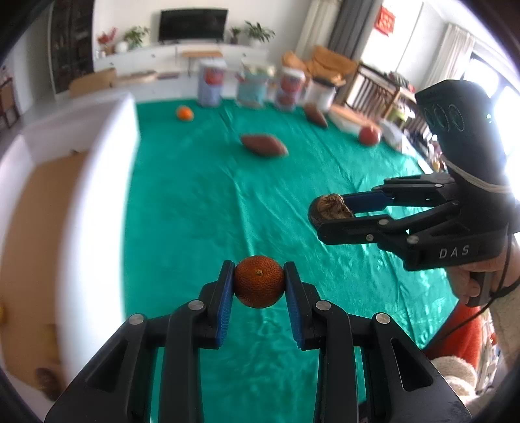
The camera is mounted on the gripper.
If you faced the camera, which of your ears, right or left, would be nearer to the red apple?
left
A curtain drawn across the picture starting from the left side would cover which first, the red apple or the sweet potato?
the sweet potato
